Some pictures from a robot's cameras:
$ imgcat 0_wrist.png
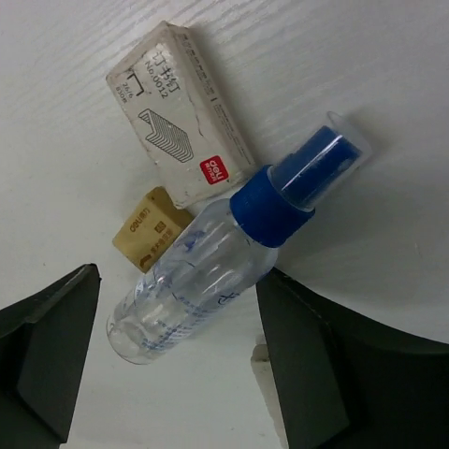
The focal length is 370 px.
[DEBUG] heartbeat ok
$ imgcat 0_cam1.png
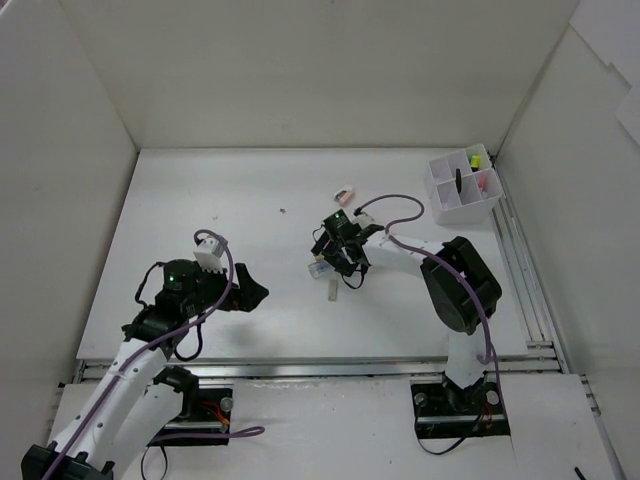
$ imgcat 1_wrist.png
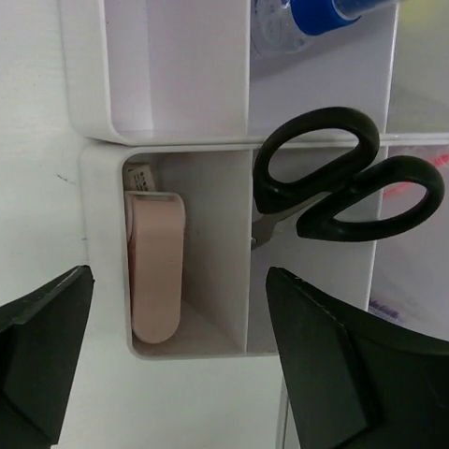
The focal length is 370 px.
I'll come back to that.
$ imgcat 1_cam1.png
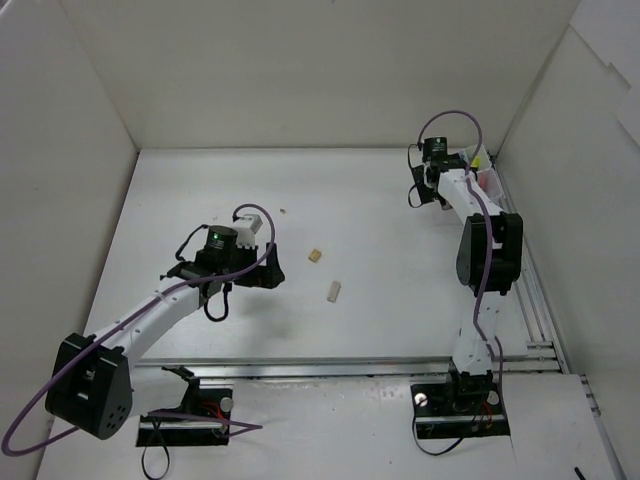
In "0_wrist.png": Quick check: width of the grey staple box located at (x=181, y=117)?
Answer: 1.3 in or so.
